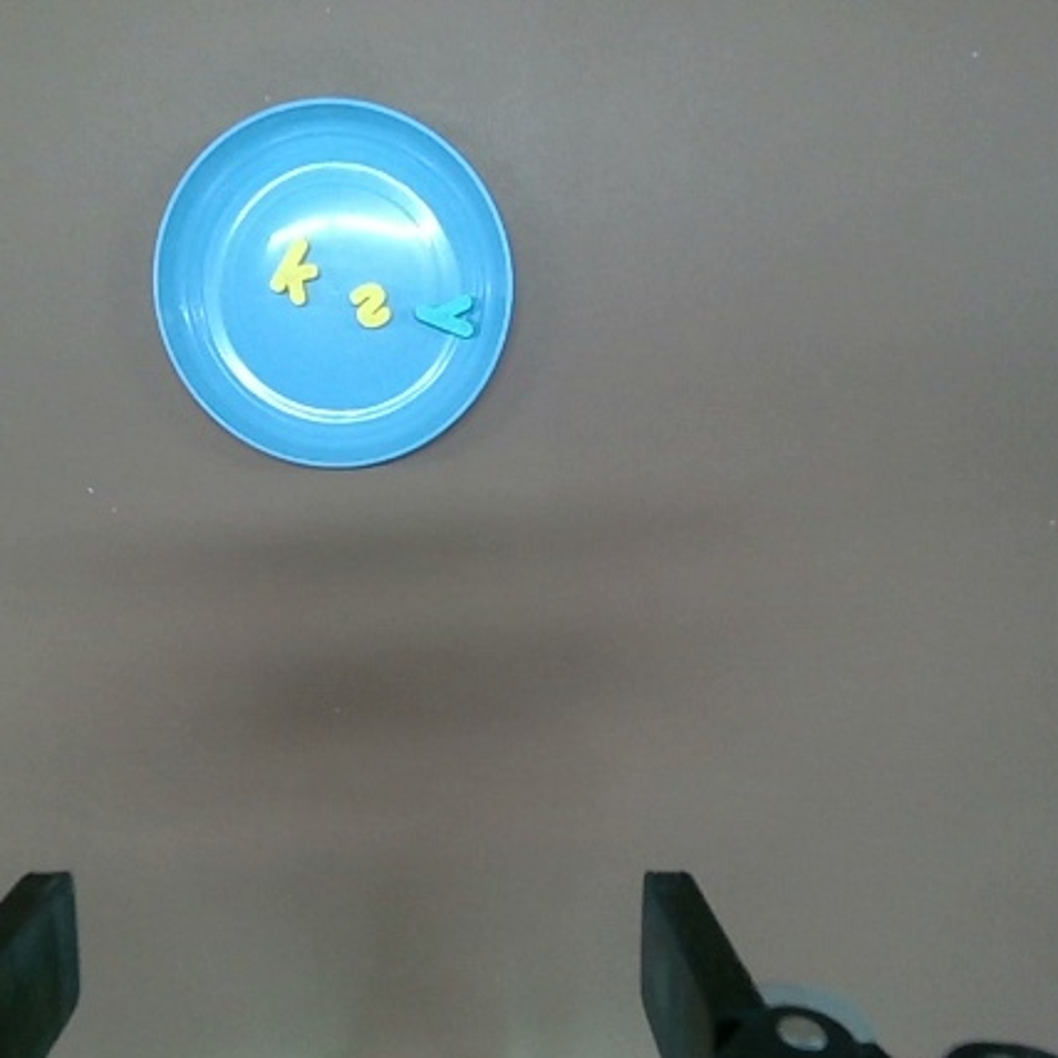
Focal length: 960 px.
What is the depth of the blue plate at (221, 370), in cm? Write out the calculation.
True size: about 20.0 cm
Opposite edges: (334, 100), (334, 467)
Apparent size = 467 - 100 = 367 px
Depth = focal length * true size / apparent size = 960 * 20.0 / 367 = 52.3 cm
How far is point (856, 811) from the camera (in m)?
0.625
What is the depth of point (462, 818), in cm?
62.4
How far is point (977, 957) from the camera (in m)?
0.649
